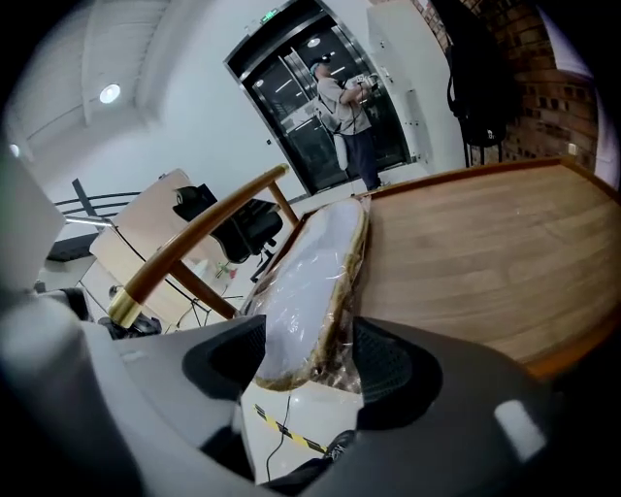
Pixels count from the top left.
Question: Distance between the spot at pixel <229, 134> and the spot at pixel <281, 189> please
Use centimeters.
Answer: 165.1 centimeters

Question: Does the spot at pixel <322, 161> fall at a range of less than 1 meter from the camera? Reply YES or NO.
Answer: NO

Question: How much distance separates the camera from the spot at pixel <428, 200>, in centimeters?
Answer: 18.0 centimeters

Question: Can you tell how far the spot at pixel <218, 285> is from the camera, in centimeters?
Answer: 192.5 centimeters

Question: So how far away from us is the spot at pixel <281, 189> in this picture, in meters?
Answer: 3.086 meters

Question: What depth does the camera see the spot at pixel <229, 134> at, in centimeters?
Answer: 236.5 centimeters

